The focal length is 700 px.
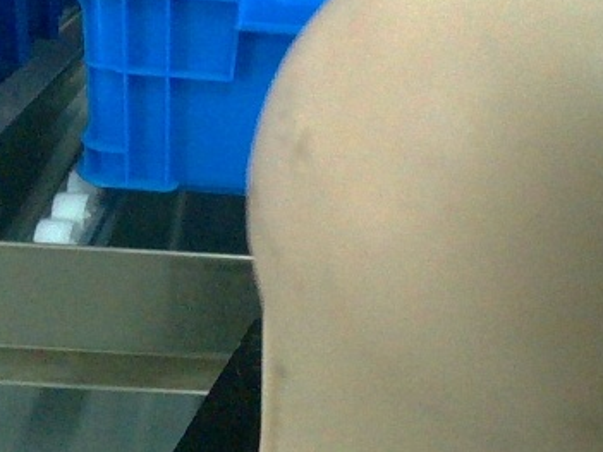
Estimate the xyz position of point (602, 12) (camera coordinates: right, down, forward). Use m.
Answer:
(0.027, -0.019, 0.062)

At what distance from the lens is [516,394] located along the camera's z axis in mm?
64

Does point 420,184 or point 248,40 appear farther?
point 248,40

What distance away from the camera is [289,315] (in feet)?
0.25

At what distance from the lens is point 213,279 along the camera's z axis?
0.37 m

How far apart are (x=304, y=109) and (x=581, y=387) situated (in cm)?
3.8

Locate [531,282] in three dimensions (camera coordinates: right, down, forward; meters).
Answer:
(0.020, 0.005, 0.061)

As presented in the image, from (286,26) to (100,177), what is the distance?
6.35 inches

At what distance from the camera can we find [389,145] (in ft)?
0.21

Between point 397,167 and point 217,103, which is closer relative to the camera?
point 397,167

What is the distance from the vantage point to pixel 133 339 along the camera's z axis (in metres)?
0.39

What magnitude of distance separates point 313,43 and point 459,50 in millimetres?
20

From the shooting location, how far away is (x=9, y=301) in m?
0.38

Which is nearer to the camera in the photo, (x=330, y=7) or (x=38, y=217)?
(x=330, y=7)

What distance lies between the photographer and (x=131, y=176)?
448mm

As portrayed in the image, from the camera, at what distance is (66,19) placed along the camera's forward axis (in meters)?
0.73

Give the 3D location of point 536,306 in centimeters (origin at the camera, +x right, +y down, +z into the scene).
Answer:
(2.0, 0.7, 6.2)

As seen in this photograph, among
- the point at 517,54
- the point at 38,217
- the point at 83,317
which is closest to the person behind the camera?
the point at 517,54

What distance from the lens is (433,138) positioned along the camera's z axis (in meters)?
0.06

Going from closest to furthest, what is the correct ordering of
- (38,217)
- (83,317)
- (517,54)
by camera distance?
(517,54) < (83,317) < (38,217)

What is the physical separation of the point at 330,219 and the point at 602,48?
0.096ft

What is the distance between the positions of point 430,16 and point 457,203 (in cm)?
1.9

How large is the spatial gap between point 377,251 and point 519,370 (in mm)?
16
